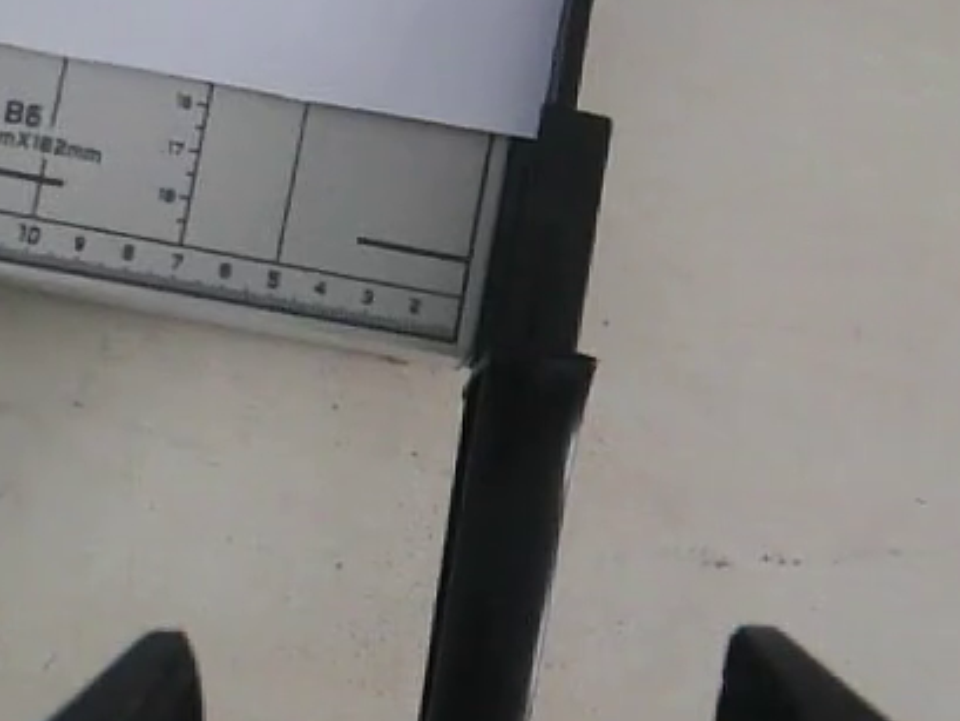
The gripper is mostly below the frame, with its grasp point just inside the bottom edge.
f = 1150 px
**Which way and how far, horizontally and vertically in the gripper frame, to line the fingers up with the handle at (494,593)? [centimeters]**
right by 0.6; down by 2.5

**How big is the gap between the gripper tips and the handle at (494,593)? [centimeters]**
7.2

